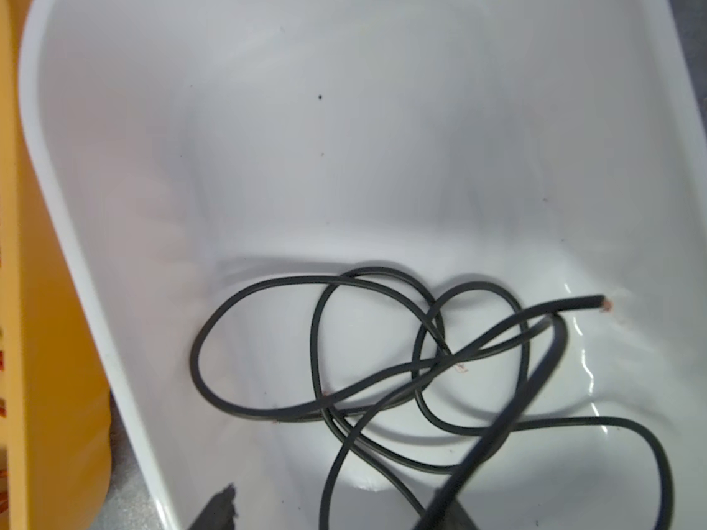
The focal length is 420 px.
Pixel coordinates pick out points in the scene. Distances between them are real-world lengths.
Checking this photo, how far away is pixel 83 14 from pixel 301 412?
148 mm

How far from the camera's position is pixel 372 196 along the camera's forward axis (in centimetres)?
17.0

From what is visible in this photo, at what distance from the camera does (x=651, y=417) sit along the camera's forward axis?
144 millimetres

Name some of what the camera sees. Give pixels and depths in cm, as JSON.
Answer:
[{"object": "white plastic tub", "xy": [568, 112], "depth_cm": 14.2}]

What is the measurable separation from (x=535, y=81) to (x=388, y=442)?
141 mm

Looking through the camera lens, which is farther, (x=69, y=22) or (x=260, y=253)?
(x=260, y=253)

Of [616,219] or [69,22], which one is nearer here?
[69,22]

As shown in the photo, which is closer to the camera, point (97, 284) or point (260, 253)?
point (97, 284)

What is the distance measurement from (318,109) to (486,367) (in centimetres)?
11.9

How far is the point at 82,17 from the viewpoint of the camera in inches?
4.57

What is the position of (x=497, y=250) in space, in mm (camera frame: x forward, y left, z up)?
(170, -57, 5)

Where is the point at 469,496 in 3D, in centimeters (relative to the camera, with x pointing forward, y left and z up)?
(17.6, -4.8, -9.1)

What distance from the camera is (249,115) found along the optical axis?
0.169 meters

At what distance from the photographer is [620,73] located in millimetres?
116

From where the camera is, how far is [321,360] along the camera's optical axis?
0.175 meters

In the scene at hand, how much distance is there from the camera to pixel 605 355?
0.525ft

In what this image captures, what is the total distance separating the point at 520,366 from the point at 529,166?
74 mm

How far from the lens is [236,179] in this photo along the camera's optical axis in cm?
17.1
